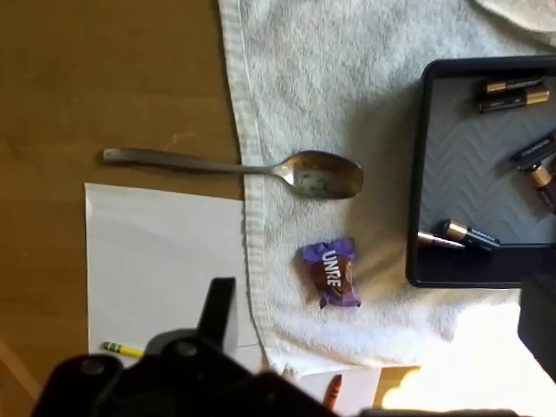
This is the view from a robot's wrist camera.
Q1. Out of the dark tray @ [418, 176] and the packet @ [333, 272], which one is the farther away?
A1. the packet

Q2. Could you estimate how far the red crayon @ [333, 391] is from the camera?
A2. about 507 mm

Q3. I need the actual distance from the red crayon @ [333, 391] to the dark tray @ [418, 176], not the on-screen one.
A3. about 246 mm

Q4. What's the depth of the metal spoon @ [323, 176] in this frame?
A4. about 417 mm

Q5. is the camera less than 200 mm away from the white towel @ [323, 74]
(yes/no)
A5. no

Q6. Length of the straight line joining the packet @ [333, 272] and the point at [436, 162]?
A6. about 121 mm

